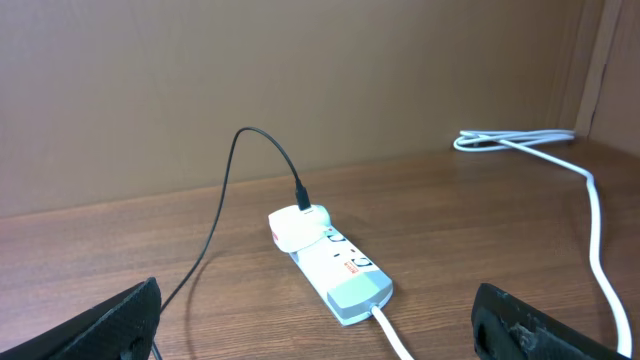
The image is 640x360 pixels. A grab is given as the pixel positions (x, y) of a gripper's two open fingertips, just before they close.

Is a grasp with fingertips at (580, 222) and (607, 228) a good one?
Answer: Yes

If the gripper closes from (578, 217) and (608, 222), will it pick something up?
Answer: Yes

